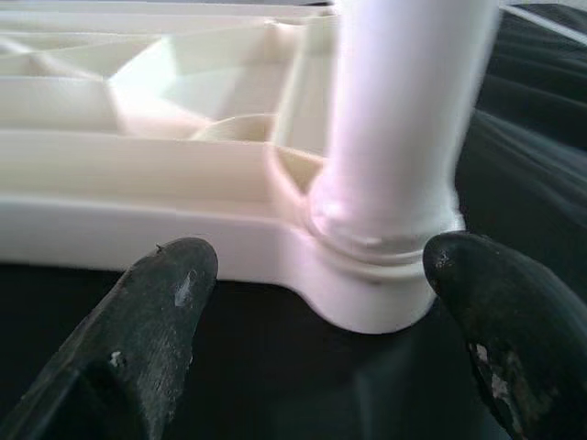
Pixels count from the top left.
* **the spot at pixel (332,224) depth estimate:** 114 millimetres.
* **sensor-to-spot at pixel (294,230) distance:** 125 millimetres.
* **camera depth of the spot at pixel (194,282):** 80 millimetres.
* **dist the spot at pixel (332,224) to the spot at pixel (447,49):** 56 millimetres.
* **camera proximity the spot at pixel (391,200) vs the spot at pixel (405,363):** The spot at pixel (391,200).
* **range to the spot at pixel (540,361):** 61 millimetres.
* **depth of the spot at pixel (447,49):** 79 millimetres.
